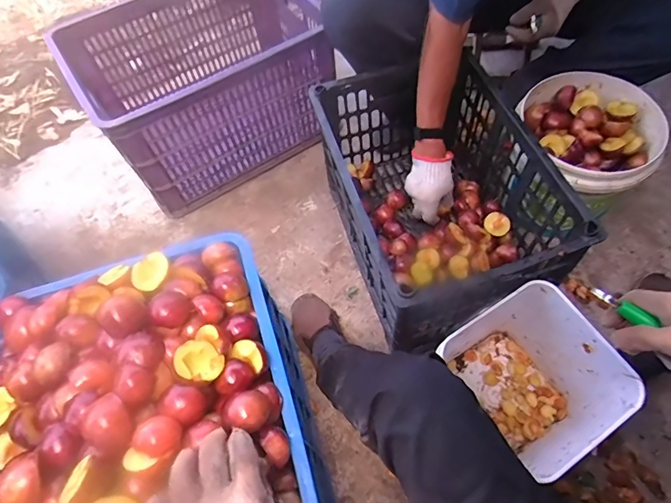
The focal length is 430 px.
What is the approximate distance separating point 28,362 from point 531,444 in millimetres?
754

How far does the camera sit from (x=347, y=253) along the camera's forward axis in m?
0.991

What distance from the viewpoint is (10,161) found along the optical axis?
124.0cm

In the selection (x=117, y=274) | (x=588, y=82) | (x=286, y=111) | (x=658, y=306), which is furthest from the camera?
(x=286, y=111)

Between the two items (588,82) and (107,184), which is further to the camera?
(107,184)

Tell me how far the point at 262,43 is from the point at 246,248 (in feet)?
2.819

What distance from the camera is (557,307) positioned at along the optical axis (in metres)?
0.652

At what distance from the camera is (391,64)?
83.8cm

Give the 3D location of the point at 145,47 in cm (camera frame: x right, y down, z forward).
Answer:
(-63.0, -67.9, 146.6)

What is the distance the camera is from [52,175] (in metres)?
1.166

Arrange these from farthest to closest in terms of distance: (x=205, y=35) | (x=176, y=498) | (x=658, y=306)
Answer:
(x=205, y=35)
(x=658, y=306)
(x=176, y=498)

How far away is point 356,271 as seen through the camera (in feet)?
3.144

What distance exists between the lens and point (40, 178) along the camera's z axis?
1.162m

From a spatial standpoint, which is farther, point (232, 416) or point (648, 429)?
point (648, 429)

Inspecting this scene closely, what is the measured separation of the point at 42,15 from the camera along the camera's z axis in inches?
63.82

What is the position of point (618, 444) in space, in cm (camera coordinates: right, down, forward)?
(51.0, 34.8, 73.1)

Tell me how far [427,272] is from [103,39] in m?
1.304

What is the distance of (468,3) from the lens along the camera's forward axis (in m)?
0.722

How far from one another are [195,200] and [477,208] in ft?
2.199

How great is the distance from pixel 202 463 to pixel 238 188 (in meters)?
0.817

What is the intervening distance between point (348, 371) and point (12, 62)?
5.002 ft

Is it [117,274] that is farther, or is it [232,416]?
[117,274]

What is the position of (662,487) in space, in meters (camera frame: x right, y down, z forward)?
(0.561, 0.405, 0.692)
